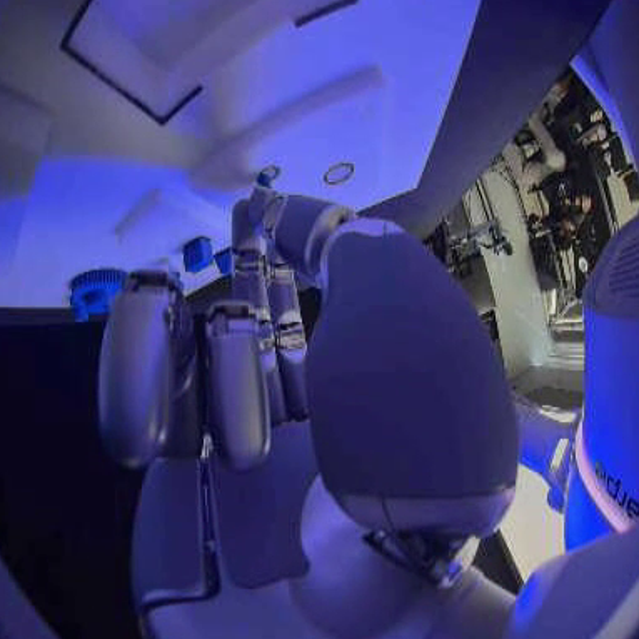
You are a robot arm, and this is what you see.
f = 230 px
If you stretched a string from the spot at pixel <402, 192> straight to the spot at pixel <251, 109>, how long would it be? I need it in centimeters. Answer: ~19.8 cm
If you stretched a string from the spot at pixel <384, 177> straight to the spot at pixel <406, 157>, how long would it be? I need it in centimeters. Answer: ~2.6 cm
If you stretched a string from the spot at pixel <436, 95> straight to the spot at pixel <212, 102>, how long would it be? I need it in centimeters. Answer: ~12.2 cm
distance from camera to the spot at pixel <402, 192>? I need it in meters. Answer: ~0.226 m
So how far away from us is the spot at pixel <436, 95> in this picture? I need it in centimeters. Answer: ~9.4 cm
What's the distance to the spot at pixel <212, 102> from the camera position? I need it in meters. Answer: ~0.067 m
